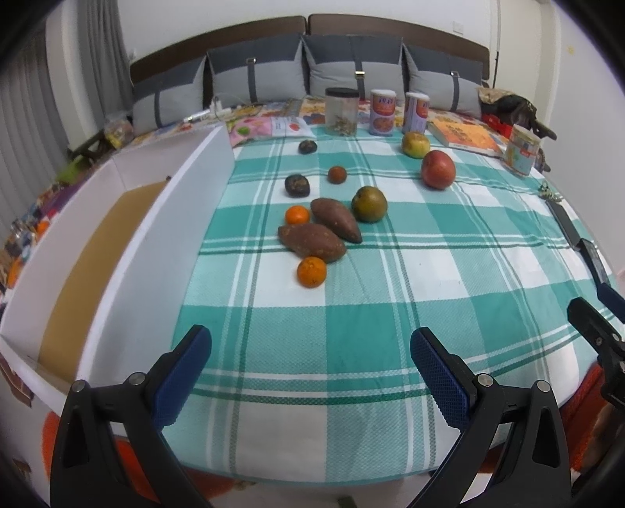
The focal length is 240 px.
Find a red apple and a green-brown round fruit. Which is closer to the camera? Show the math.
Red apple: at (437, 166), depth ≈ 33.9 cm
Green-brown round fruit: at (370, 205), depth ≈ 29.9 cm
Compare the depths: 29.9 < 33.9
Closer: green-brown round fruit
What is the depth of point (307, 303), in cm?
24.8
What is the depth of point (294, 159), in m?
0.47
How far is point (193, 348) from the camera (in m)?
0.09
